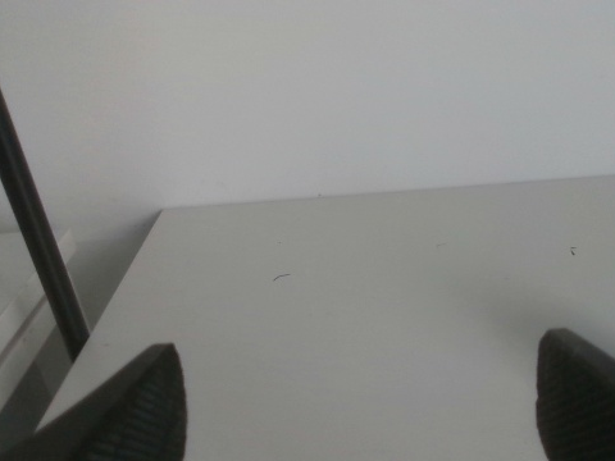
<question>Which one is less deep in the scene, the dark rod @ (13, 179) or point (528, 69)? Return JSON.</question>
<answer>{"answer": "dark rod @ (13, 179)"}</answer>
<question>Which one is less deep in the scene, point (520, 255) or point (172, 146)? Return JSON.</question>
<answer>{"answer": "point (520, 255)"}</answer>
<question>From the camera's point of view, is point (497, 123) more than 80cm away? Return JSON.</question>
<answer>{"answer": false}</answer>
